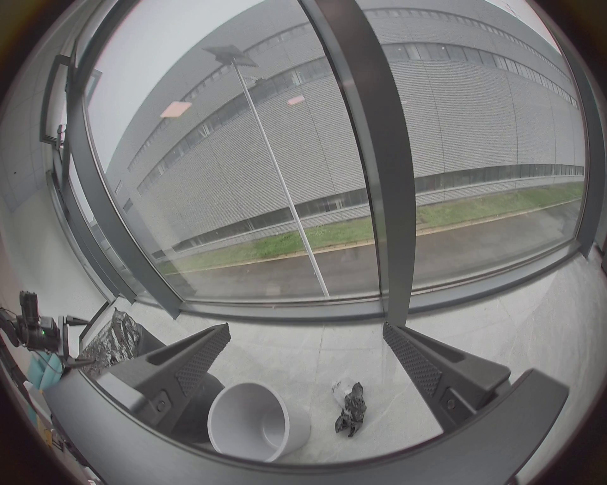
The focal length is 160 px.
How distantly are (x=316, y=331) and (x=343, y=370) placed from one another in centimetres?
20.2

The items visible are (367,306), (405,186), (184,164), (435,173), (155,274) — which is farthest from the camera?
(155,274)

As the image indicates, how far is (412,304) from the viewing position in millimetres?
540

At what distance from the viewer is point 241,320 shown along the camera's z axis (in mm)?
824

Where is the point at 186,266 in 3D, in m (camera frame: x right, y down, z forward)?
(-0.674, 0.137, 0.820)

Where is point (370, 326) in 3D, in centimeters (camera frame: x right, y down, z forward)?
(26.5, 32.9, 58.0)

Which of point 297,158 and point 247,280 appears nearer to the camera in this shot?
point 297,158

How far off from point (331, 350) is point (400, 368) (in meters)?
0.261

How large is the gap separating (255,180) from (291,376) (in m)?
0.701

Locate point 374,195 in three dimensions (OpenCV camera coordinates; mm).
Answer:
(164, -111, 352)

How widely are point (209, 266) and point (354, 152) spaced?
0.797 m

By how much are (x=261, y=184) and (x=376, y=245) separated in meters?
0.409

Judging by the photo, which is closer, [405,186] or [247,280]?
[405,186]

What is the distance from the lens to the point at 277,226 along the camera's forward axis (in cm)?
54.9

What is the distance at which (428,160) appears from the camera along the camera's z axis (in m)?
0.349

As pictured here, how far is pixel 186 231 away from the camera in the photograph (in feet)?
2.165

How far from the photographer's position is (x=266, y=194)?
0.489 meters

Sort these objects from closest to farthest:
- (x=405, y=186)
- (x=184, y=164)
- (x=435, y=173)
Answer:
1. (x=405, y=186)
2. (x=435, y=173)
3. (x=184, y=164)

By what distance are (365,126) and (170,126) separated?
686 mm

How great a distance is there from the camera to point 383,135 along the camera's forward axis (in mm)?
213

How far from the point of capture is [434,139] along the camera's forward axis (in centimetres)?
31.4

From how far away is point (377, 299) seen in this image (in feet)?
2.027

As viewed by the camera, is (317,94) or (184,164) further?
(184,164)
